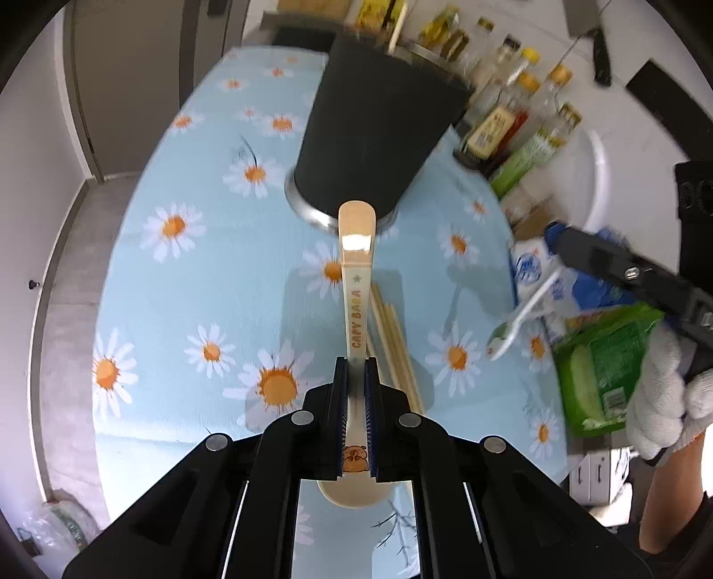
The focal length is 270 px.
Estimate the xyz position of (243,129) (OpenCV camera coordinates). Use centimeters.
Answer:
(-14.0, -20.6, 27.0)

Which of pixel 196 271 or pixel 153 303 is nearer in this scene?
pixel 153 303

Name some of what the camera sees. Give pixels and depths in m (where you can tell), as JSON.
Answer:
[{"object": "cream spoon", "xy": [355, 312], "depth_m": 0.122}, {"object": "bottles", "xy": [504, 120], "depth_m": 0.301}, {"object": "salt bag", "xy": [539, 272]}, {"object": "worktop", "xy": [187, 285], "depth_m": 0.182}, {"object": "black utensil holder", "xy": [379, 125], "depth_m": 0.153}]

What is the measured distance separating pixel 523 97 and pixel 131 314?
1.715ft

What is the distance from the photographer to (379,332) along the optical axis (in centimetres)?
21.9

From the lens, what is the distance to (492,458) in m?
0.06

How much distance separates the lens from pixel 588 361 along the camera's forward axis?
0.24m

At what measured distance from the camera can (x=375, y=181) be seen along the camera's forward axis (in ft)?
0.66

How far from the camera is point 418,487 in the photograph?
0.06 m

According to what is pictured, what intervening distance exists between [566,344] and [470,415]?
0.19 m

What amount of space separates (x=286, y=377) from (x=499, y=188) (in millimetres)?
402

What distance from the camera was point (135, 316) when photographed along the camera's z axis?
0.16 metres

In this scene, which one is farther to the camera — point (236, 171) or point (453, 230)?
point (453, 230)

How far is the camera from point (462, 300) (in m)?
0.27

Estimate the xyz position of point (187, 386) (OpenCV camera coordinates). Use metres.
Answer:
(-0.116, 0.060, 0.155)

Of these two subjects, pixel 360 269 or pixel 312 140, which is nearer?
pixel 360 269

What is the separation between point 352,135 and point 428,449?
7.23 inches

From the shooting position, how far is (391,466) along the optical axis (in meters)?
0.07
